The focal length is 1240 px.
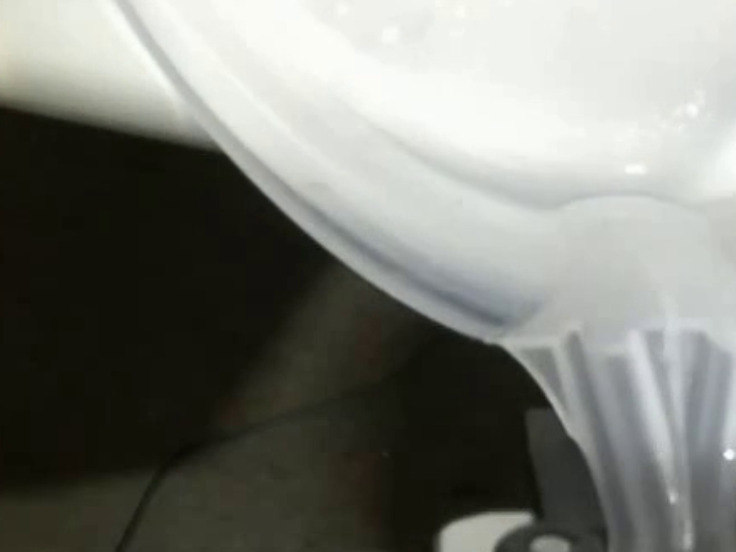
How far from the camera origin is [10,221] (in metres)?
1.194

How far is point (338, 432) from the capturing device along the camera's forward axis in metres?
1.294

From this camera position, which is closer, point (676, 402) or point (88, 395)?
point (676, 402)

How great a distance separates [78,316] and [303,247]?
0.232 meters

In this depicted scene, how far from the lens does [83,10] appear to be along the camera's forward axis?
0.775 ft

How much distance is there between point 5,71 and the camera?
24.0cm

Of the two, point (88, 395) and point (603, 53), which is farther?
point (88, 395)

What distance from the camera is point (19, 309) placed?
1.230 metres

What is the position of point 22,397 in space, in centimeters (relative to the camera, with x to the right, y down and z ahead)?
(-34.7, 12.4, 126.7)

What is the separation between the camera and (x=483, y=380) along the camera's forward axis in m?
1.276

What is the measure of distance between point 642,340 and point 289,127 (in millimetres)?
58

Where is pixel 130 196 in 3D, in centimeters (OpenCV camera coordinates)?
(-22.2, -7.4, 118.9)

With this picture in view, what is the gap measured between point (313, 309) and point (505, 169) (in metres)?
0.999

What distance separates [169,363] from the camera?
4.126 ft

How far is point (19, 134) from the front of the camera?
1163 mm

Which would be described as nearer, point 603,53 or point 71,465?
point 603,53

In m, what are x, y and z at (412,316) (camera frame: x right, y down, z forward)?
(0.046, 0.041, 1.245)

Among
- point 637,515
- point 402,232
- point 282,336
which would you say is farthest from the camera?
point 282,336

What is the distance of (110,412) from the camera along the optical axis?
1.277m

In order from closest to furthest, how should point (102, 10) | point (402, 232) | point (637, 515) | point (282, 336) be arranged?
1. point (637, 515)
2. point (402, 232)
3. point (102, 10)
4. point (282, 336)

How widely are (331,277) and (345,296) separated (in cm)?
2.4

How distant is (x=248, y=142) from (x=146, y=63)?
0.074 metres

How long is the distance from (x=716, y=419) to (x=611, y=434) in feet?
0.044
